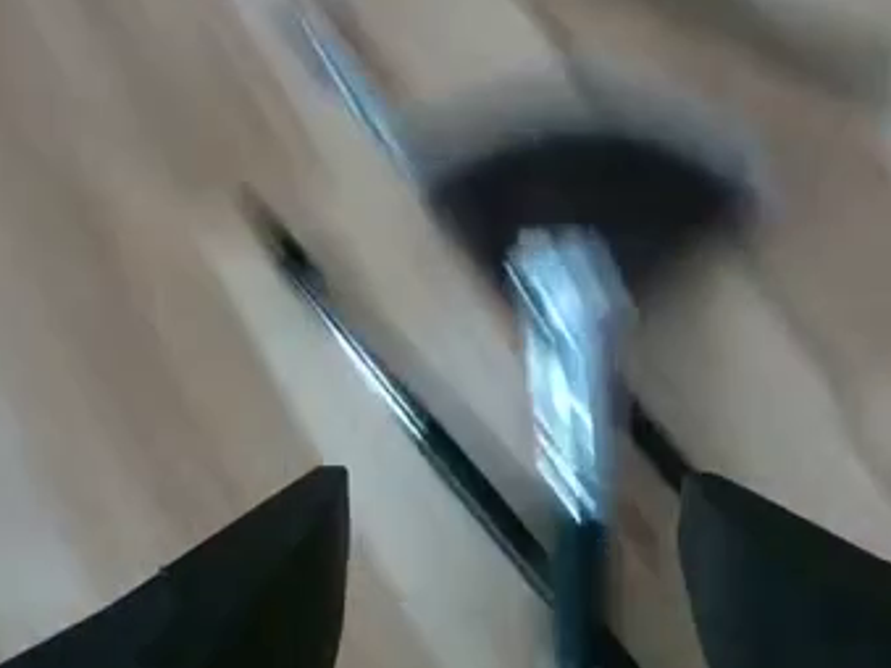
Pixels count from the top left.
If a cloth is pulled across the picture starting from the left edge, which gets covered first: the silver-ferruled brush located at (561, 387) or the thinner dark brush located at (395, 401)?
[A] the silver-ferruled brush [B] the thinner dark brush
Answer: B
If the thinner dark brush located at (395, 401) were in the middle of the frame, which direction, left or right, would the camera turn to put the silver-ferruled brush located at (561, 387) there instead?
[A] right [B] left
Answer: A
